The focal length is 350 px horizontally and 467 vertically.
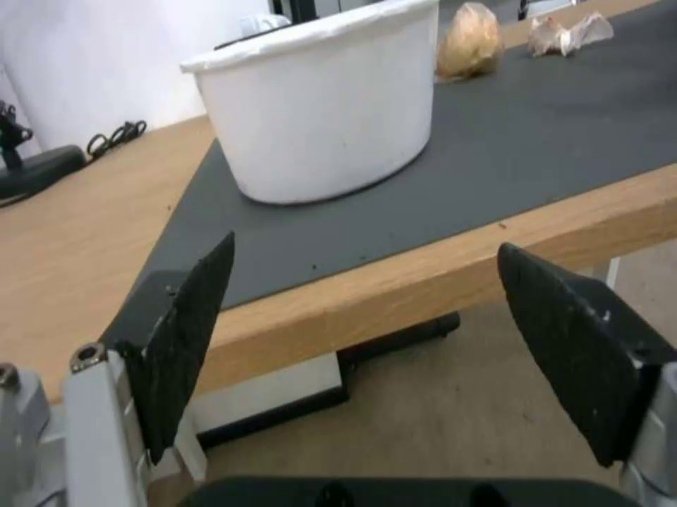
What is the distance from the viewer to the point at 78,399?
0.219ft

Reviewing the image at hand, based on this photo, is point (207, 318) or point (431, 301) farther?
point (431, 301)

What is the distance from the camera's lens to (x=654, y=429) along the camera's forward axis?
69 millimetres

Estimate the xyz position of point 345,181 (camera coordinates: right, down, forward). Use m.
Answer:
(0.006, -0.041, 0.258)

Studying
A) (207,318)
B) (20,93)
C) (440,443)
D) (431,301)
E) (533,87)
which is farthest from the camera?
(440,443)

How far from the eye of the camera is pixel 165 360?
0.275ft

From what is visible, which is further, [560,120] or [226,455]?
[226,455]

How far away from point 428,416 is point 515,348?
0.360 meters

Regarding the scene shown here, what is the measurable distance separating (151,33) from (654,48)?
81.9cm

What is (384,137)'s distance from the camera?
0.833 ft

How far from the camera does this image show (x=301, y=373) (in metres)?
1.091

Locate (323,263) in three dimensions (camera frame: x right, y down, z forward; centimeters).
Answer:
(-0.9, 0.4, 20.8)

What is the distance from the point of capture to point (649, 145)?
225mm

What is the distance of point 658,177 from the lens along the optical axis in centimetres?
19.9

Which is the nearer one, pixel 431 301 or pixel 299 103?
pixel 431 301

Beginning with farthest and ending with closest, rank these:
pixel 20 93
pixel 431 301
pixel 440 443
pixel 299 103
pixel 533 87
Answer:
pixel 440 443, pixel 20 93, pixel 533 87, pixel 299 103, pixel 431 301

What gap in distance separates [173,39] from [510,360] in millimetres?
1147

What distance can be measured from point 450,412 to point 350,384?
328 mm

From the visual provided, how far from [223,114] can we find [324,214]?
93mm

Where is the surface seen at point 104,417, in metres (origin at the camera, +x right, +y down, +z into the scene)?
(-0.044, 0.023, 0.064)

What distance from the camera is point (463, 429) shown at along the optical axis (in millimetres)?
964

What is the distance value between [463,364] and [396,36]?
104.5 centimetres

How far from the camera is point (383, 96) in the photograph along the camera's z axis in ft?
0.784
